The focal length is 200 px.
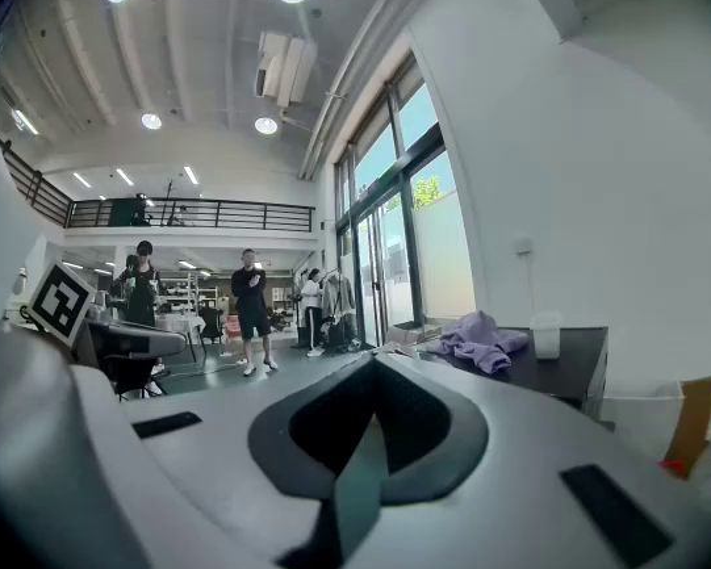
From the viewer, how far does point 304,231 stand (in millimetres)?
5369

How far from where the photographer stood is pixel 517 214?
0.878 metres

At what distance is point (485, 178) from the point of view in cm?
102.0

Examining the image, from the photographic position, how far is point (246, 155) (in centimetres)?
443.9

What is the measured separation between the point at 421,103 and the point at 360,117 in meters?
1.918

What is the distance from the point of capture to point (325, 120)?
3.569m

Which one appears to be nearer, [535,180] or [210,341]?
[535,180]

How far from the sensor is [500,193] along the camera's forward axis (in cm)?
95.0

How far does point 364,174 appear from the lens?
347.5cm

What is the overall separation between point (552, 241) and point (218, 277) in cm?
668.4

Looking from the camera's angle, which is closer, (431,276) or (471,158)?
(471,158)

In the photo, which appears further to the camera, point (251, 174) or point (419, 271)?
point (251, 174)

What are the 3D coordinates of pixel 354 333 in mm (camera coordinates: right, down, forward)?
(-31, 941, 3809)

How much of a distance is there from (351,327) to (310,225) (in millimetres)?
3232

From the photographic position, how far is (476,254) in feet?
3.829

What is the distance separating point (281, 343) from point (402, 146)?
15.083ft

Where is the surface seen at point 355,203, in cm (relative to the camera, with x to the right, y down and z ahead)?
(-1.7, -155.1, 357.0)

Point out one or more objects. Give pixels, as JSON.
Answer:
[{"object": "washing machine", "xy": [563, 358]}]
